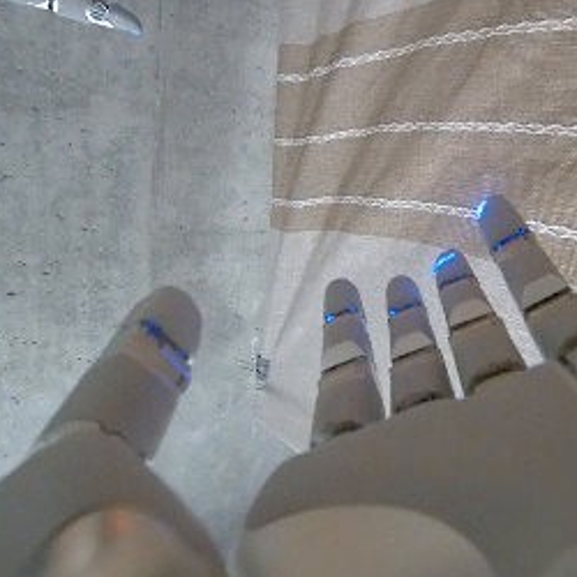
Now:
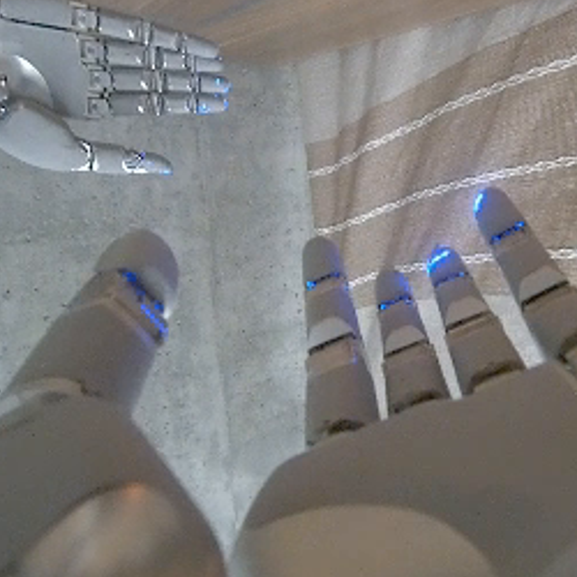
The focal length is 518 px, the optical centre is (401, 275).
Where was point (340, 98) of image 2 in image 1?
[323, 2]
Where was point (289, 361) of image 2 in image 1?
[225, 268]
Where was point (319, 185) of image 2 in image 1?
[286, 93]
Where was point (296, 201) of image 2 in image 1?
[260, 104]
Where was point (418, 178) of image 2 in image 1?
[388, 110]
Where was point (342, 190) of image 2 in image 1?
[309, 103]
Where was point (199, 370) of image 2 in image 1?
[127, 255]
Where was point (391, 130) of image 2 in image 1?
[369, 51]
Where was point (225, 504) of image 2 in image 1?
hidden
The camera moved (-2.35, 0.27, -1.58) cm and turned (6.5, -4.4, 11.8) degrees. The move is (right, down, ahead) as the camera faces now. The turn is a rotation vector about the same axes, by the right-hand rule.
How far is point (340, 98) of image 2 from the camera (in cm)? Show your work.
Same point in image 1: (323, 2)
Lens distortion: small, but non-square pixels can throw off triangulation
Estimated depth ~ 89.7 cm
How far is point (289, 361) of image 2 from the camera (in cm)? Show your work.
Same point in image 1: (225, 268)
Lens distortion: small, but non-square pixels can throw off triangulation
Estimated depth ~ 102.8 cm
